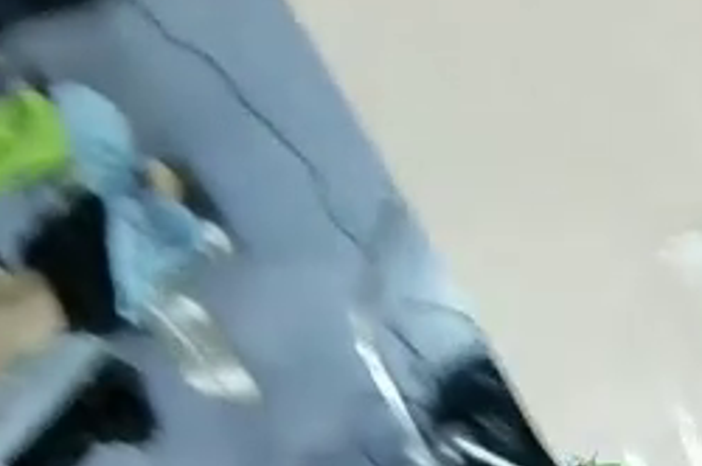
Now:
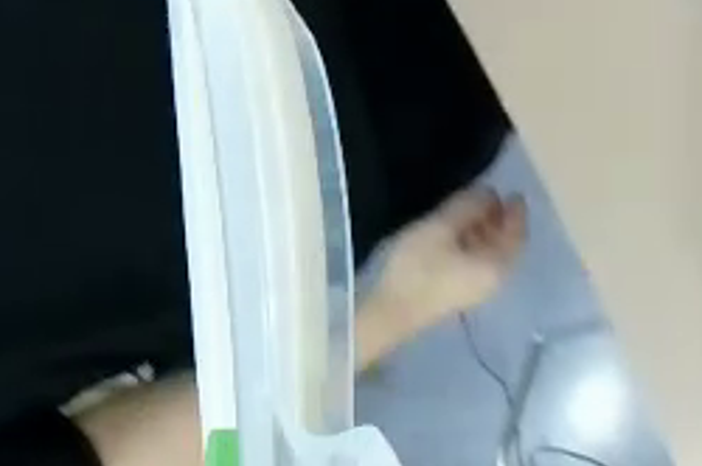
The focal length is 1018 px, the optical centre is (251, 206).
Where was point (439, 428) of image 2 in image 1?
[301, 291]
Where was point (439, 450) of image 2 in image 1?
[304, 313]
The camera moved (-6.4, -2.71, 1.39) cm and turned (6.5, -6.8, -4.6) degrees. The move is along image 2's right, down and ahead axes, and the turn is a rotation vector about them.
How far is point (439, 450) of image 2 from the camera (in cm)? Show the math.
Match in image 1: (304, 313)
Lens distortion: too large to triangulate
Depth by eye ≈ 219.8 cm
